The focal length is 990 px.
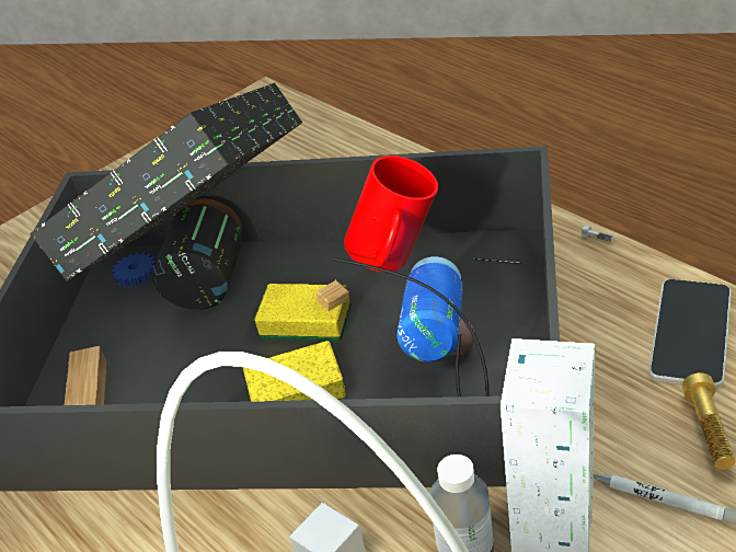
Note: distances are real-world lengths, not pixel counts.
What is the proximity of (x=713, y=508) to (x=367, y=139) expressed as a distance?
29.97 inches

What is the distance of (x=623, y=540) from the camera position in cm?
88.2

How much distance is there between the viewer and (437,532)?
859 millimetres

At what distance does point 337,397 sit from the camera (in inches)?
41.14

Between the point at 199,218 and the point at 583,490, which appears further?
the point at 199,218

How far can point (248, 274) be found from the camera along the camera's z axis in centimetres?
123.9

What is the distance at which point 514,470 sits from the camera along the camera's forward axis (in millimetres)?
789

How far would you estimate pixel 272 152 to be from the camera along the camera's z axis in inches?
57.06

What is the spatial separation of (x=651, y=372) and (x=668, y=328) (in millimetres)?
70

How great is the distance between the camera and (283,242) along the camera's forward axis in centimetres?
127.8

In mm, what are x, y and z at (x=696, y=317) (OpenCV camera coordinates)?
(358, 45, 1067)

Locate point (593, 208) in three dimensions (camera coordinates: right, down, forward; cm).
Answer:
(62.5, -18.7, 272.4)

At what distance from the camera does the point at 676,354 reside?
103.1 cm

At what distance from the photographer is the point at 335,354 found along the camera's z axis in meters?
1.110

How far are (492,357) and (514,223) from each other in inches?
8.78

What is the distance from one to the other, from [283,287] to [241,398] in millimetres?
149

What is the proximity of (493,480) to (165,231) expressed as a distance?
0.579m

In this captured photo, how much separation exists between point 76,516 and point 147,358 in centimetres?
21.5

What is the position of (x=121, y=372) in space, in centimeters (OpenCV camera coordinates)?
(-28.2, 11.1, 113.6)
